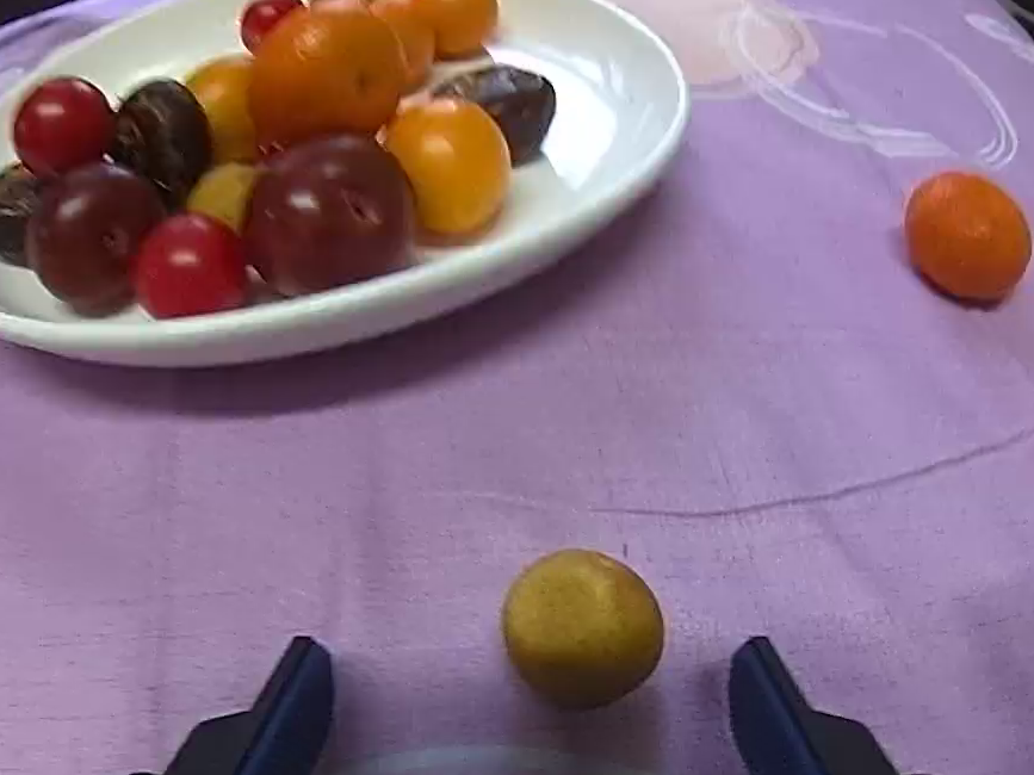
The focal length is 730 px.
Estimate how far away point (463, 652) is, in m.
0.13
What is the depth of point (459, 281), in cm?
14.4
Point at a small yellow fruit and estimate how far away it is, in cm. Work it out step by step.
Position in the image: (582, 628)
Edges: (532, 564), (631, 692)
Apparent size = √((631 − 532)² + (692 − 564)²) = 162 px
True size ≈ 2.7 cm
Distance from the camera = focal length × true size ÷ apparent size = 730 × 2.7 ÷ 162 = 12.2 cm
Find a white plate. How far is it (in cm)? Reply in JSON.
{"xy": [612, 42], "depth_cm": 23.8}
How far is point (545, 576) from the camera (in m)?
0.12
